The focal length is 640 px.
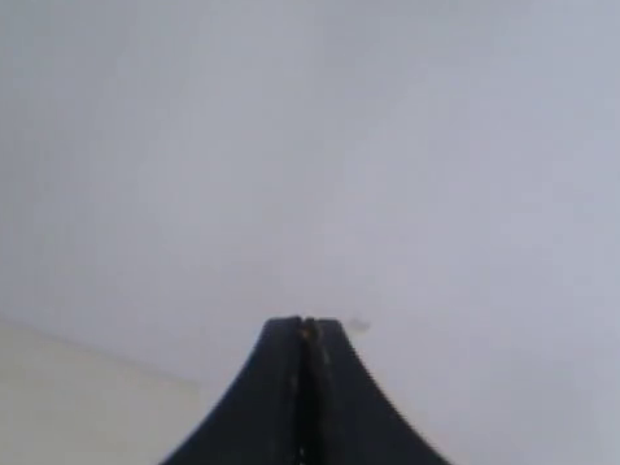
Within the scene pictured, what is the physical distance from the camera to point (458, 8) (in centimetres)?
54.1

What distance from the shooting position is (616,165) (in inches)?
23.29

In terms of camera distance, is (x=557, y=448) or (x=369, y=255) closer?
(x=369, y=255)

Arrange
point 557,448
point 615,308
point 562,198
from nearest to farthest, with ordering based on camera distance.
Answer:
point 562,198
point 615,308
point 557,448

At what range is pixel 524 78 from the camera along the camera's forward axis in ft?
1.846

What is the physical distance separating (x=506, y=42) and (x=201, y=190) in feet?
1.011

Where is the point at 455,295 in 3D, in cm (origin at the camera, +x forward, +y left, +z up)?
(64.8, -14.6, -6.3)

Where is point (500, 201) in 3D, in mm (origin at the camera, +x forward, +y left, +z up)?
(609, -180, 29)

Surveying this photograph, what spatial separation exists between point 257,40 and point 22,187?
0.883 feet

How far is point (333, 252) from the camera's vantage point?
2.081 ft

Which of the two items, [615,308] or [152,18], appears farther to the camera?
[615,308]

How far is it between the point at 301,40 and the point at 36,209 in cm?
30.6

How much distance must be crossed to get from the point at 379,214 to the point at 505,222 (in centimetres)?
12.0

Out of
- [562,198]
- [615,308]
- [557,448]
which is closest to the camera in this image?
[562,198]

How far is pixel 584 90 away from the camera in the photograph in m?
0.565

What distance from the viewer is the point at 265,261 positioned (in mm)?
640

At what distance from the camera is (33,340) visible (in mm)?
683

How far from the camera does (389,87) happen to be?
0.570 metres

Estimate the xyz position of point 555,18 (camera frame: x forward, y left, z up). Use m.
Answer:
(0.542, -0.209, 0.182)

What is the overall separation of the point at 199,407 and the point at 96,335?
0.428 ft

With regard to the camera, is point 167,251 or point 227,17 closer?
point 227,17

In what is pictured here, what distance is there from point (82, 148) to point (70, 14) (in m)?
0.121

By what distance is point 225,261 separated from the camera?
2.103 feet
